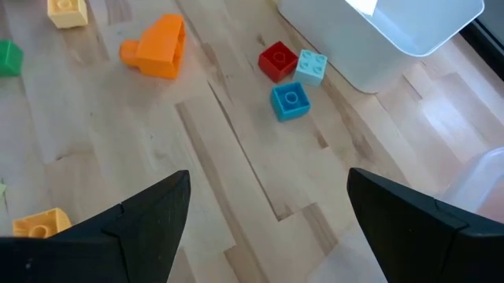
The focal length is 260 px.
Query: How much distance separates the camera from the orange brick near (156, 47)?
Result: Judging by eye, the orange brick near (156, 47) is 26cm from the camera.
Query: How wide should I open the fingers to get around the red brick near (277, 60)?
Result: The width of the red brick near (277, 60) is 4cm.
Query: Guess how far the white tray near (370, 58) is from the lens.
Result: The white tray near (370, 58) is at a depth of 26cm.
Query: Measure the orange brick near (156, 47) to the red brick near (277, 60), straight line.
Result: In the real scene, the orange brick near (156, 47) and the red brick near (277, 60) are separated by 13cm, point to point.
